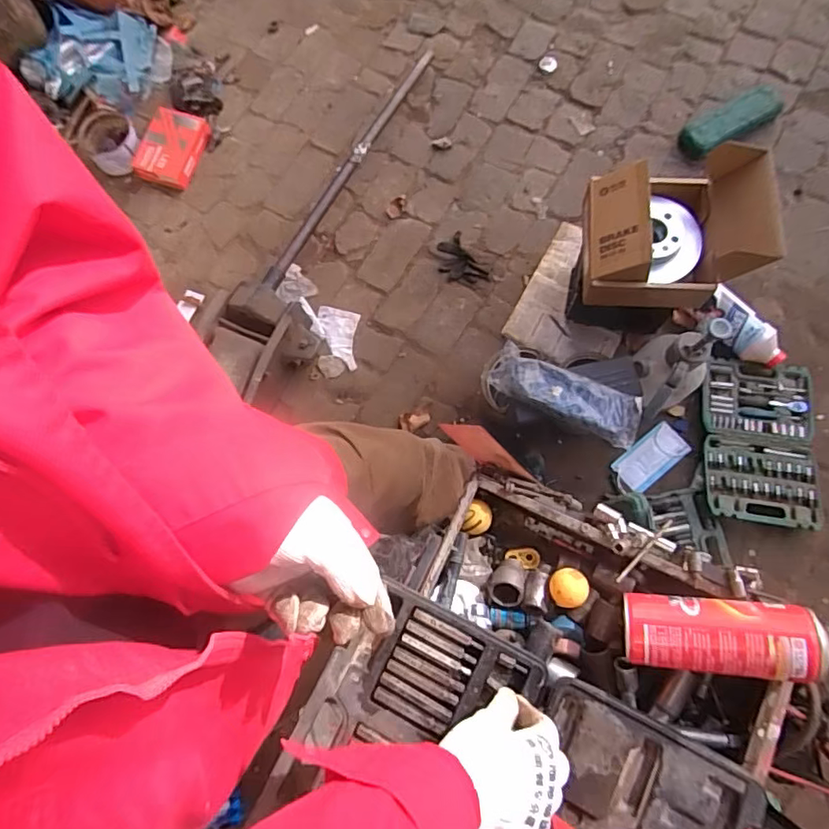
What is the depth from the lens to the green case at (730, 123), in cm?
144.5
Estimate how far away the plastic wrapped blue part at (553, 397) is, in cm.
112.3
